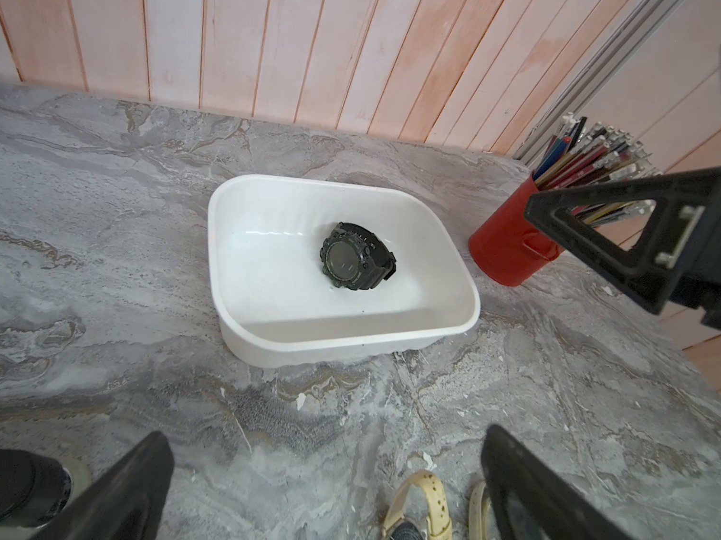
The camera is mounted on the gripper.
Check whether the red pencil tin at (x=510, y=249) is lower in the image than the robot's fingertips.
no

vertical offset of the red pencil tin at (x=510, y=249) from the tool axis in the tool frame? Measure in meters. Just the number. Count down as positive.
0.079

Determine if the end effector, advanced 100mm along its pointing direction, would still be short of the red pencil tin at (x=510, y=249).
yes

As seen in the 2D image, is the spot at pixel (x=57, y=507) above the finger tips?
no

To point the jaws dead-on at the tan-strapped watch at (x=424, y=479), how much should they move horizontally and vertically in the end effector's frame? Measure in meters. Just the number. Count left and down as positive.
[-0.059, 0.106]

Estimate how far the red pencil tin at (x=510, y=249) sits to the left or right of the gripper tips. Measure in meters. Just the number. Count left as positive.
-0.228

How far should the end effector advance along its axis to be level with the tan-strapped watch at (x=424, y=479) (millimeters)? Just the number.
52

